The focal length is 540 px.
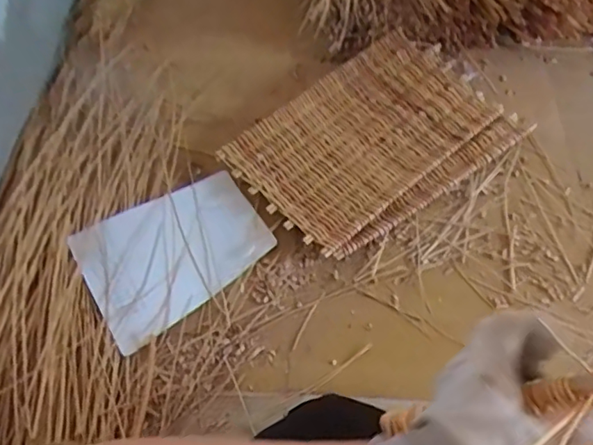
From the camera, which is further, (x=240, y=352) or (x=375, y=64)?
(x=375, y=64)

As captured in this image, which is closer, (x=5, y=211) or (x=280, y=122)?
(x=5, y=211)

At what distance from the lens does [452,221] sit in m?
1.087

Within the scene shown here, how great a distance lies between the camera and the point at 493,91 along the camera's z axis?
1.237 meters

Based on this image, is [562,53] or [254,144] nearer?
[254,144]

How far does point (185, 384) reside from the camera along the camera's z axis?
3.016ft

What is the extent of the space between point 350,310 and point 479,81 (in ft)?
2.083

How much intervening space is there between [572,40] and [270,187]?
820 millimetres

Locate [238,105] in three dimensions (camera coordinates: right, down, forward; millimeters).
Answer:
(-141, -286, 1322)

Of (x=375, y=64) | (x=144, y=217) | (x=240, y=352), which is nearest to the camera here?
(x=240, y=352)

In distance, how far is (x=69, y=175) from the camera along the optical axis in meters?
1.086

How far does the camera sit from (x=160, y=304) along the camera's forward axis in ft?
3.199

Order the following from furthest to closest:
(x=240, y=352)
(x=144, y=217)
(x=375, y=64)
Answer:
(x=375, y=64), (x=144, y=217), (x=240, y=352)

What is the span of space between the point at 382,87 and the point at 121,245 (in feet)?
2.145

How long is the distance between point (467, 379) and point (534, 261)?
721mm

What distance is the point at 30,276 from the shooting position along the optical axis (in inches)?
38.51

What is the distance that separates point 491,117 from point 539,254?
0.317 m

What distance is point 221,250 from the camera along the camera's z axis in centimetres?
106.0

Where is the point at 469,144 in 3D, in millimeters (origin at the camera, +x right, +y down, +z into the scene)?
(367, -164, 1148)

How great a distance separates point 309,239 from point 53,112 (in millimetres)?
600

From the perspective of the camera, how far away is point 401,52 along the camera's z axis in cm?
123.3

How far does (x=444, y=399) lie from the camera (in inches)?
15.85

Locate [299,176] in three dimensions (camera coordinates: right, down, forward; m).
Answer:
(0.007, -0.095, 1.108)
